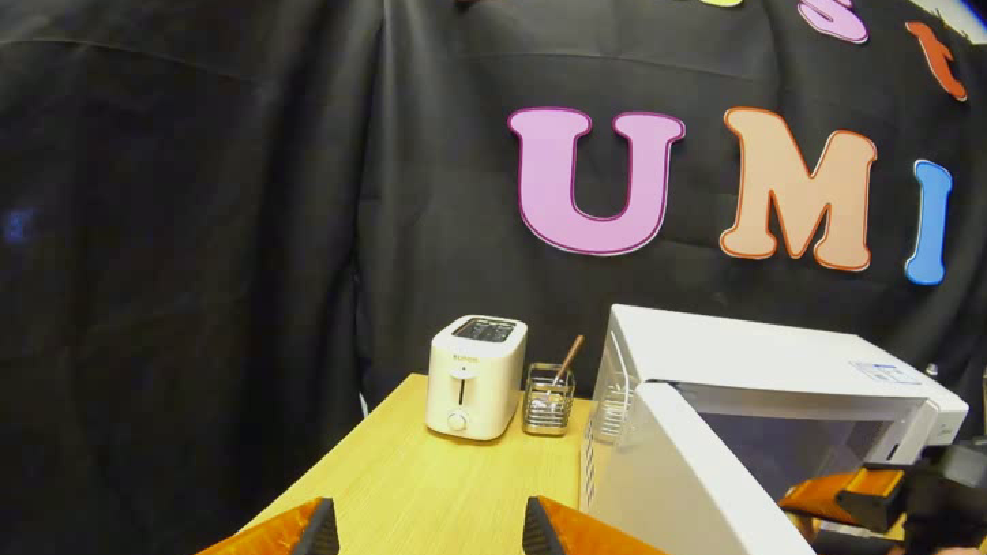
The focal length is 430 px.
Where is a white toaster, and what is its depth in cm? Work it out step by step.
Pixel: (469, 402)
Opposite edges: (429, 371), (520, 382)
Span in pixels = sqrt((520 - 429)^2 + (382 - 371)^2) = 92 px
Actual span: about 13.1 cm
Distance from the camera = focal length * actual span / span in pixels = 430 * 13.1 / 92 = 61.2 cm
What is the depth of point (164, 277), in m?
0.470
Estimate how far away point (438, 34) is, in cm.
72.1
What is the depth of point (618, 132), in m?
0.659
